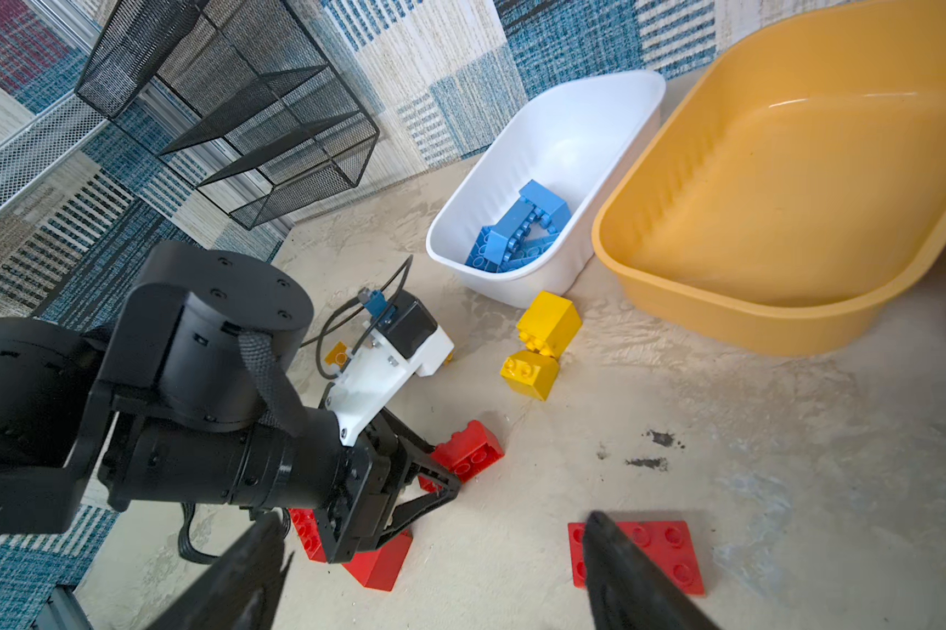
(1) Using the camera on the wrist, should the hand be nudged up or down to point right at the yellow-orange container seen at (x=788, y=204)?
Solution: Up
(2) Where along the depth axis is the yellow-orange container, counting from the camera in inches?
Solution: 10.7 inches
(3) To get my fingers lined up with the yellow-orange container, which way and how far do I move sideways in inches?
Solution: Right by 10.4 inches
